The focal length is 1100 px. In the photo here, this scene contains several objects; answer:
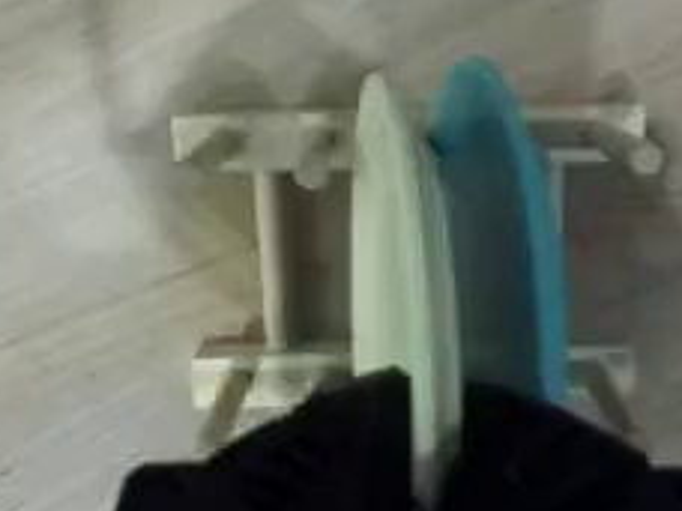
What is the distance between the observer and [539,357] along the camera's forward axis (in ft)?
0.67

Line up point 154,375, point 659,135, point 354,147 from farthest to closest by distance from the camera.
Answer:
point 154,375, point 659,135, point 354,147

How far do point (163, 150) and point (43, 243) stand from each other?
0.04m

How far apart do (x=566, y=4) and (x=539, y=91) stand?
0.079 feet

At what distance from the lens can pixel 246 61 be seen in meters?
0.31

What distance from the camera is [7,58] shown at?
12.24 inches

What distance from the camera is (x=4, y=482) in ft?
1.10

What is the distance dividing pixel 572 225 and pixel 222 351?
0.11m

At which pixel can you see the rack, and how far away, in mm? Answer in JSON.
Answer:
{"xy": [276, 252], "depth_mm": 308}

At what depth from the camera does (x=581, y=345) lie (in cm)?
31.8

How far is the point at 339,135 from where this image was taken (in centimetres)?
29.6

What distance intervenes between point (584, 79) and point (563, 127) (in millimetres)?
19

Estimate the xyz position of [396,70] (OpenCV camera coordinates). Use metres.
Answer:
(0.016, -0.051, 0.306)

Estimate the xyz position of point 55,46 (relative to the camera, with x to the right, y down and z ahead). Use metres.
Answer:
(-0.077, -0.057, 0.310)

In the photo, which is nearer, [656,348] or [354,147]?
[354,147]

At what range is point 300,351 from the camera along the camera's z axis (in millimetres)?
310

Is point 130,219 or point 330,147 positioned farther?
point 130,219

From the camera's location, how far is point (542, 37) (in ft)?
0.99
